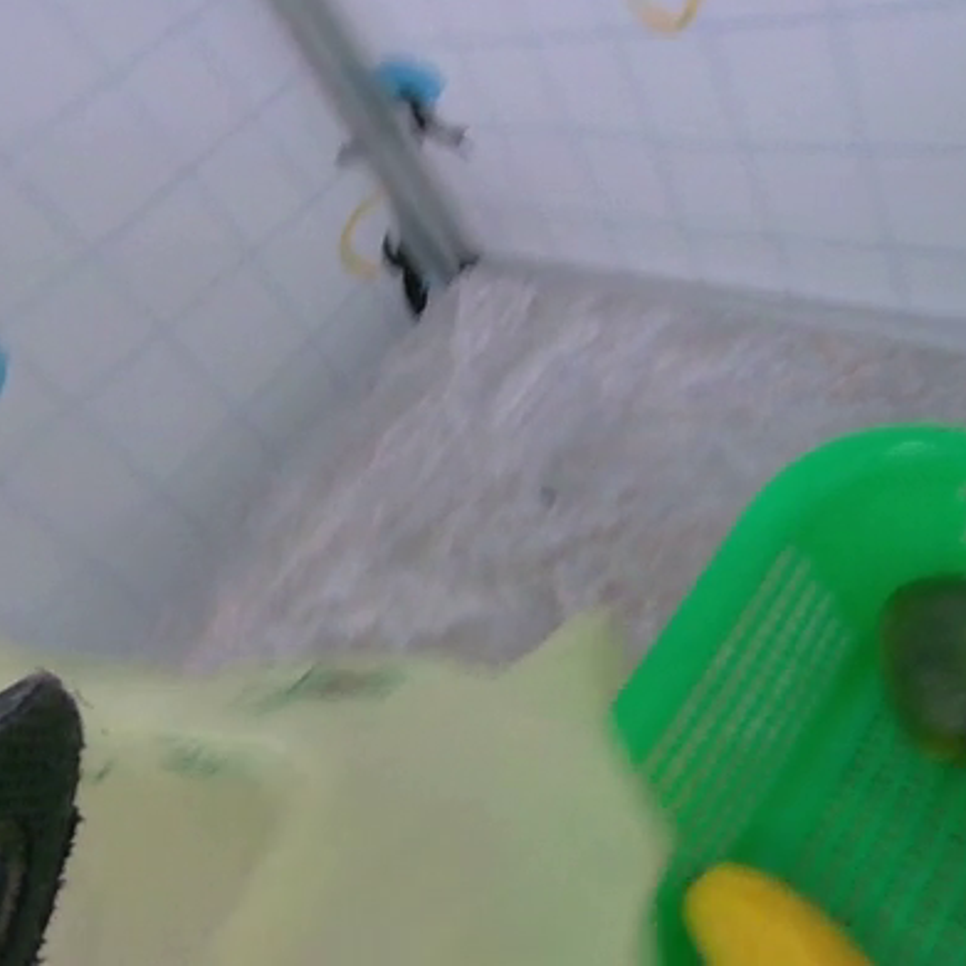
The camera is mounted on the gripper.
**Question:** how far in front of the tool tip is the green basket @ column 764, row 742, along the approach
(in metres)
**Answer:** roughly 0.223 metres

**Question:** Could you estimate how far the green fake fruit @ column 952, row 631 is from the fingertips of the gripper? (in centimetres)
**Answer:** roughly 32.3 centimetres

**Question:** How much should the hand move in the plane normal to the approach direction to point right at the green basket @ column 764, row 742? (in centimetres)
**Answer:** 10.1 centimetres to the right / 23.9 centimetres down

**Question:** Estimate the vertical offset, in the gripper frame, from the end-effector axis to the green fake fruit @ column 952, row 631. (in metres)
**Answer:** 0.174 metres down

